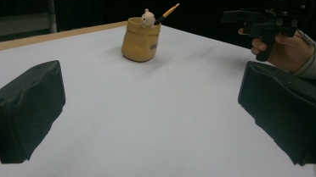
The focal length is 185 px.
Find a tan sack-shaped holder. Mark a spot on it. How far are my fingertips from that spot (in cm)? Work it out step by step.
Where the fingertips would meet: pixel (155, 86), depth: about 11.2 cm
Tan sack-shaped holder: pixel (141, 38), depth: about 37.0 cm
Forward = object depth - fingertip depth = 37.0 - 11.2 = 25.8 cm
Right of the fingertips: about -0.3 cm
Down from the fingertips: about -8.0 cm
Straight-line distance = sqrt(forward^2 + right^2 + down^2) = sqrt(25.8^2 + (-0.3)^2 + (-8.0)^2) = 27.0 cm
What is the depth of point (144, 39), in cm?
37.1
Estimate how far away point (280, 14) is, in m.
0.371
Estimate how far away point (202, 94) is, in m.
0.311
